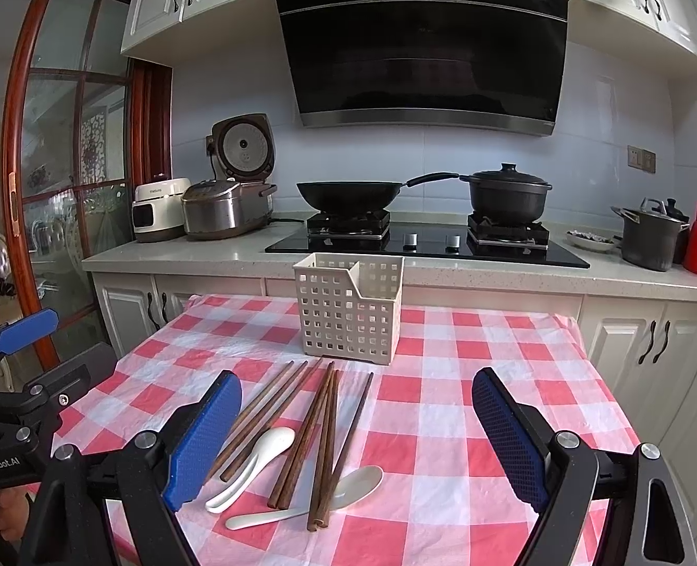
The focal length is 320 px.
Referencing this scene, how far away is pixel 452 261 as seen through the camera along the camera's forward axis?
65.7 cm

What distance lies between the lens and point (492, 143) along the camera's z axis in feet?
3.352

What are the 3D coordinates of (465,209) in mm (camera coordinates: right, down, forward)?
(439, -279, 1131)

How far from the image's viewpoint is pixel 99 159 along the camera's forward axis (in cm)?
105.0

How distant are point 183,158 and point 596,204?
1.826 meters

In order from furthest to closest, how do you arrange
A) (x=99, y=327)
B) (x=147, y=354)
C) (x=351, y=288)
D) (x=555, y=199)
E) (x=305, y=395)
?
(x=99, y=327), (x=555, y=199), (x=147, y=354), (x=351, y=288), (x=305, y=395)

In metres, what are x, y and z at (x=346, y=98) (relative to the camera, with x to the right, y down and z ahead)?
(-0.011, -0.623, 0.961)

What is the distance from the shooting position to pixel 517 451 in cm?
7.4

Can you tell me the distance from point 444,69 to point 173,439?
1087 millimetres

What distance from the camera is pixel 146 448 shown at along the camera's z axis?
6.6 centimetres

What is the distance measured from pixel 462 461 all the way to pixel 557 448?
0.885ft

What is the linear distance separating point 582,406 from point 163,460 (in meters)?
0.461

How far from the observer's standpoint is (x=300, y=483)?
26.8 cm

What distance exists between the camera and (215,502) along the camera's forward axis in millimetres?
233

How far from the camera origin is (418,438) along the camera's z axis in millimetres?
323

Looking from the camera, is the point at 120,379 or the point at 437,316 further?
the point at 437,316

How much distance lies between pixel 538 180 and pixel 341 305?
0.652m

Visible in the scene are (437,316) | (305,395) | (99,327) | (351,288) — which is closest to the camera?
(305,395)

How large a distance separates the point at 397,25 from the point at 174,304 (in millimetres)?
1057

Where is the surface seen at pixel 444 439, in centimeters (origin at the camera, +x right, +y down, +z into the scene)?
(10.6, 17.5, 31.7)

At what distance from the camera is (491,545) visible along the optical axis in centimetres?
18.3

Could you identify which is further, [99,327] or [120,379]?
[99,327]

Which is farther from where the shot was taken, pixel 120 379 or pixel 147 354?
pixel 147 354
